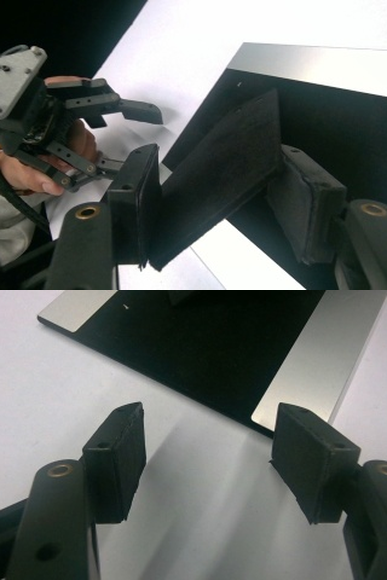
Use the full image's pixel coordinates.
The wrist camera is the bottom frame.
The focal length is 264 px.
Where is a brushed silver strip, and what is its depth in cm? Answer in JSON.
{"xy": [317, 356], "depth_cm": 13.1}
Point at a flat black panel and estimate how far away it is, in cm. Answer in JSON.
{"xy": [222, 345], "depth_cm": 13.5}
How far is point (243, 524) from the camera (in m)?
0.098
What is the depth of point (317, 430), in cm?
7.7
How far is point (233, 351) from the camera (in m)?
0.133
